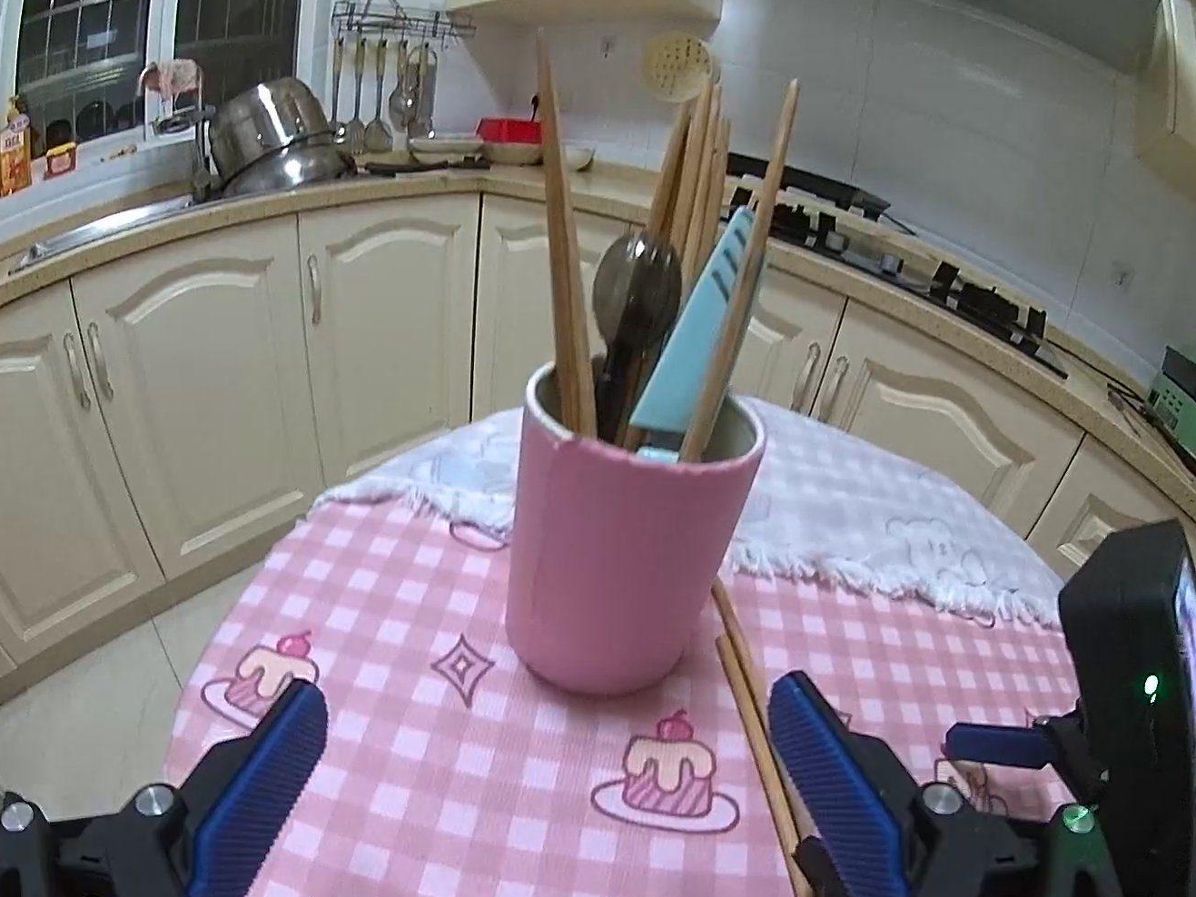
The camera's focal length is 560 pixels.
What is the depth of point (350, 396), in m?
1.139
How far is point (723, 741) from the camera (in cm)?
20.2
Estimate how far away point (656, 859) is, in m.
0.164
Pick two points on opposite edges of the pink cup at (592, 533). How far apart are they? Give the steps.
Real size ≈ 7.1 cm
Edges: (514, 520), (723, 556)
Apparent size = sqrt((723 - 514)^2 + (556 - 520)^2) = 212 px
